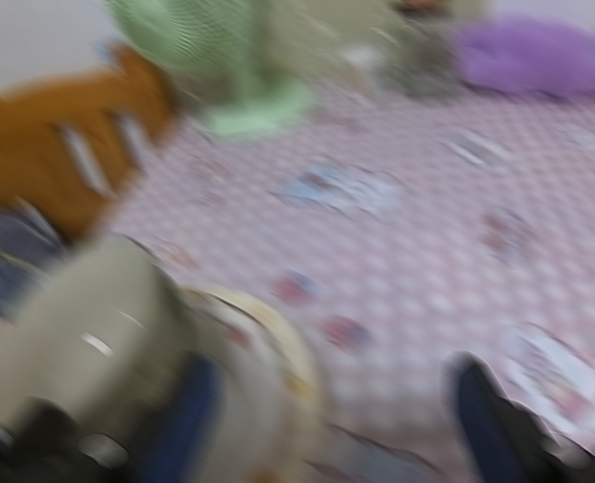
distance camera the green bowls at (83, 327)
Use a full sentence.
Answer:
The camera depth at the green bowls at (83, 327) is 231 mm.
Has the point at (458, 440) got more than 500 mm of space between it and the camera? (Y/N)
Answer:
N.
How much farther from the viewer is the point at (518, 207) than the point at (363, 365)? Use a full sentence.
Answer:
Relative to the point at (363, 365), the point at (518, 207) is further back by 84 mm.
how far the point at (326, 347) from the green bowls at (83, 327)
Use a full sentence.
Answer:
The segment joining the point at (326, 347) and the green bowls at (83, 327) has a length of 173 mm.
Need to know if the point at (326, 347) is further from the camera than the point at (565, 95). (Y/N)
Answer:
N.
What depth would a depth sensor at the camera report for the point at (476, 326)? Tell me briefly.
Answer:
The point at (476, 326) is at a depth of 298 mm.
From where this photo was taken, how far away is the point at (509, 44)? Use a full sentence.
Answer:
From the viewpoint of this photo, the point at (509, 44) is 519 mm away.
